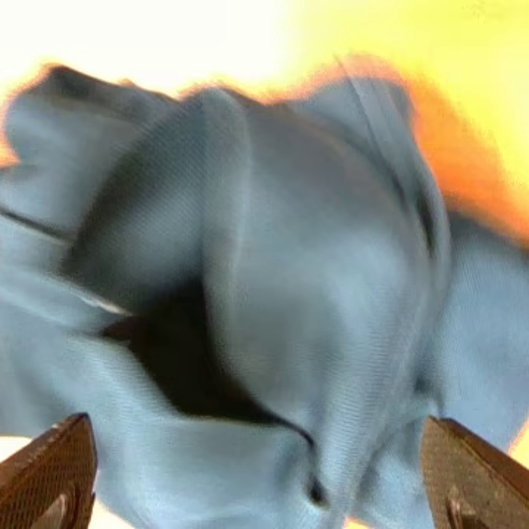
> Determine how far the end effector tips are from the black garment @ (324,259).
About 81 mm straight-line.
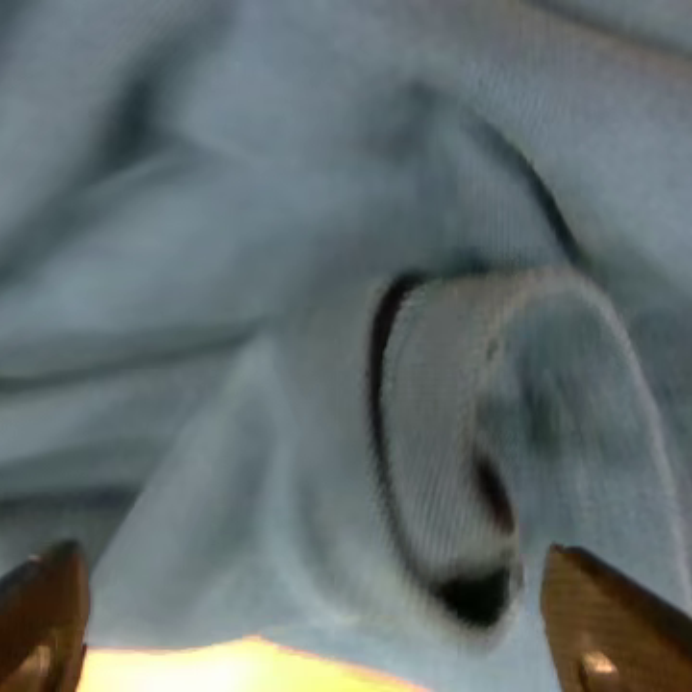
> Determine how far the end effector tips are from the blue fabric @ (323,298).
About 70 mm straight-line.
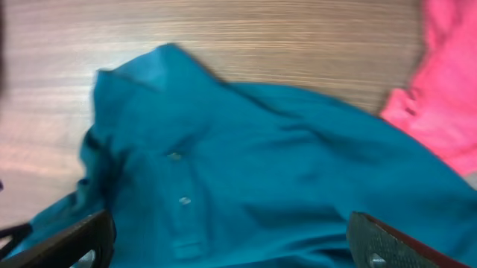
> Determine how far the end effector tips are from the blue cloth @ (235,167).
About 211 mm straight-line.
